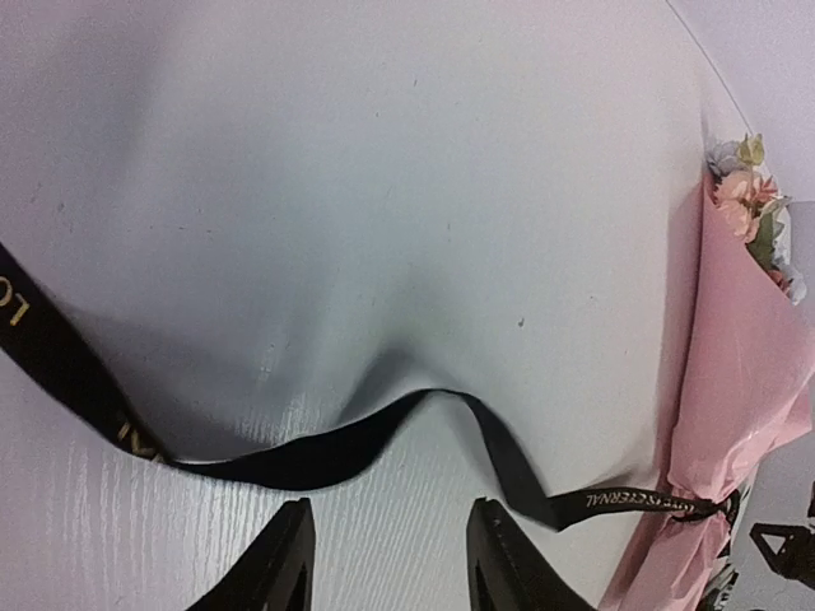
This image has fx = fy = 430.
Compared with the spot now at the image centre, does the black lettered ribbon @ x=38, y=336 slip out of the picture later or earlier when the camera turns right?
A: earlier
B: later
A
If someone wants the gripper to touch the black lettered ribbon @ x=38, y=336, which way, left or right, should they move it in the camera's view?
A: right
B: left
B
